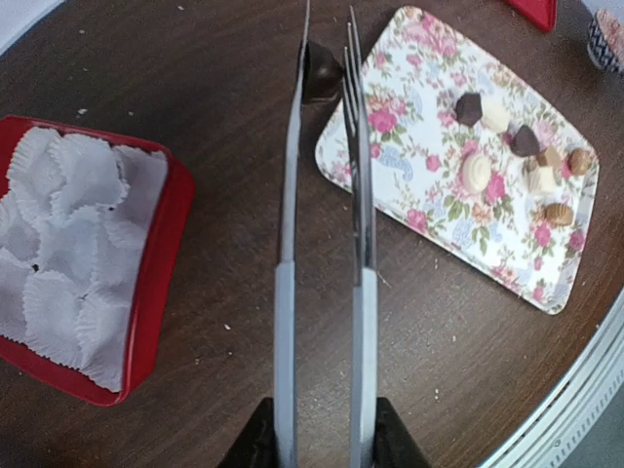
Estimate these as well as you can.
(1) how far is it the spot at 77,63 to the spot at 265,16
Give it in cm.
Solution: 19.5 centimeters
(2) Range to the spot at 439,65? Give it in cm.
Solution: 27.8 centimeters
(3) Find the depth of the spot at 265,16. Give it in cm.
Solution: 25.9 centimeters
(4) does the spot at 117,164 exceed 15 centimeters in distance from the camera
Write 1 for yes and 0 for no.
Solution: 1
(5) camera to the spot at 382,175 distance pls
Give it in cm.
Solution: 26.3 centimeters
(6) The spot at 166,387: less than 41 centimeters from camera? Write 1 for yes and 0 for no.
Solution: 1
